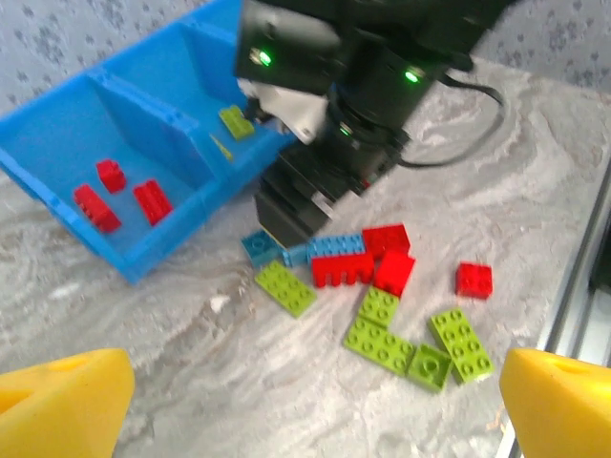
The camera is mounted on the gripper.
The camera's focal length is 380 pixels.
Which side of the lime brick near x=385, y=348, left or right as the camera sees it, would you poke so that it slides closer to the blue brick near x=260, y=245?
[A] left
[B] right
[B] right
To get the blue brick near x=260, y=245 sliding toward the green brick near x=451, y=328, which side of it do I hit, left or right, camera view?
[A] right
[B] left
[B] left
If the image gets a direction arrow showing which way the lime brick near x=385, y=348 must move to reach the gripper, does it point right or left?
[A] right
[B] left
[B] left
If your eyes travel down the frame, which of the blue brick near x=260, y=245 or the green brick near x=451, y=328 is the final one they meet?
[A] the blue brick
[B] the green brick
[B] the green brick
